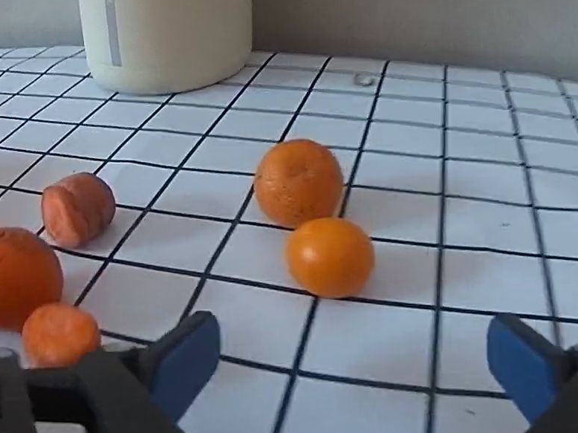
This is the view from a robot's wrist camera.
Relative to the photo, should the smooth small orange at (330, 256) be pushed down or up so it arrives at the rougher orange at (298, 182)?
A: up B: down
A: up
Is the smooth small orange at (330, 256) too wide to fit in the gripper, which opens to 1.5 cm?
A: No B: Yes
B: Yes
